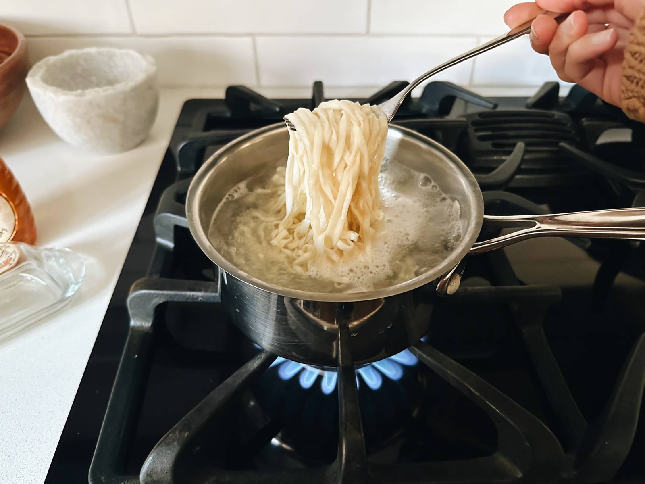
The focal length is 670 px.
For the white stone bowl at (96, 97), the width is 0.105 m.
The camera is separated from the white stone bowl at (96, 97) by 0.503 m.
